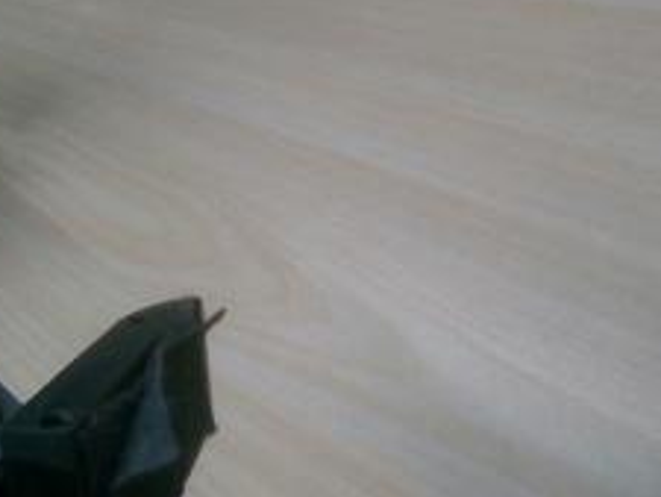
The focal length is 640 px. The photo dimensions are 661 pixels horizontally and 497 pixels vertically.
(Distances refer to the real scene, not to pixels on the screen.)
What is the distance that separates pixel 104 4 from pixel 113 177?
11.9 cm

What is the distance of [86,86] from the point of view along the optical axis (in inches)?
10.84

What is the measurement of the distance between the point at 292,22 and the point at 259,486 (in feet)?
0.56

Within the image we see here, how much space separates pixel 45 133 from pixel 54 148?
0.01m

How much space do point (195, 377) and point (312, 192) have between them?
112 mm

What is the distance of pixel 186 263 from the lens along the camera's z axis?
19.6 cm

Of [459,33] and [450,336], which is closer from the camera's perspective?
[450,336]

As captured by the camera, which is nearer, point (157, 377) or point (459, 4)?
point (157, 377)

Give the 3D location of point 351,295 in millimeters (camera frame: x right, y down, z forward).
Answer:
(6, 12, 167)

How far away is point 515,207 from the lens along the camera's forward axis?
0.534ft

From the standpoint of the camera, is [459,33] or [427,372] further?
[459,33]

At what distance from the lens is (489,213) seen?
165mm

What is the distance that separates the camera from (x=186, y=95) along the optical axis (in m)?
0.25

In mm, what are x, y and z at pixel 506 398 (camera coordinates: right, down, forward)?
(39, 33, 136)

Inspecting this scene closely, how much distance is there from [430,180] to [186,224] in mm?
78

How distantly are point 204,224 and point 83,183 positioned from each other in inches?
2.46

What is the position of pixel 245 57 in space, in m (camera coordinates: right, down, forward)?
(-0.031, -0.070, 0.245)

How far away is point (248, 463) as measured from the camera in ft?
0.50

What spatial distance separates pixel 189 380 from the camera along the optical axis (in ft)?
0.28

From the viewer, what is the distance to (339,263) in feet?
0.57

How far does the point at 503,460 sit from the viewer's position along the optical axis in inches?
5.07

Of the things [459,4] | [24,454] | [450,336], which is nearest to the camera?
[24,454]

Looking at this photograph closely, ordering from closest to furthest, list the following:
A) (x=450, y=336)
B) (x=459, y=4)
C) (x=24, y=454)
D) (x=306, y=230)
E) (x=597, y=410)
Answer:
(x=24, y=454)
(x=597, y=410)
(x=450, y=336)
(x=306, y=230)
(x=459, y=4)
